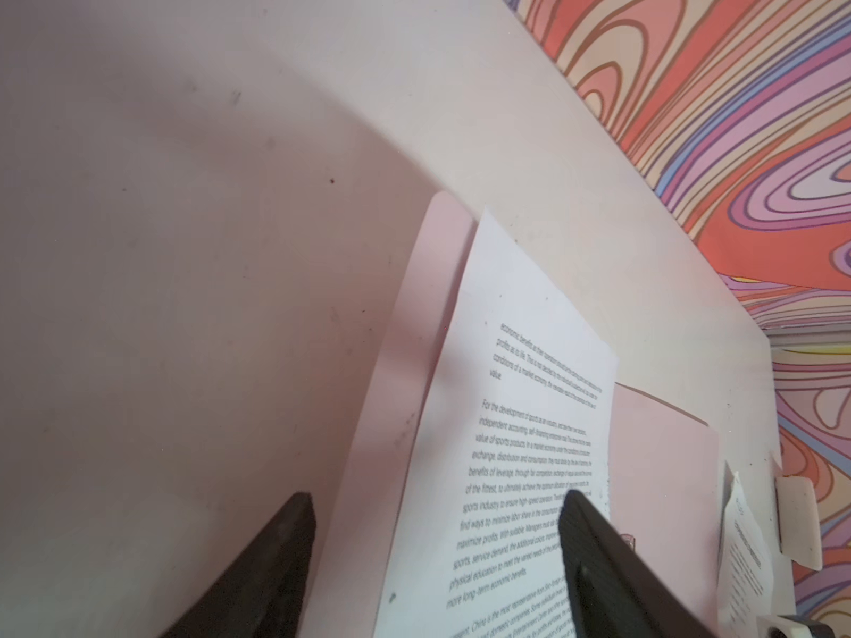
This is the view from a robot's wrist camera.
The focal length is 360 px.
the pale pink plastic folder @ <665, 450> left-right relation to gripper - Right
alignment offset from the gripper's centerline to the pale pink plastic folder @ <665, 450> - Right by 8.7 in / down by 6.7 in
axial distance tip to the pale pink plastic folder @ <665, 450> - 7.1 in
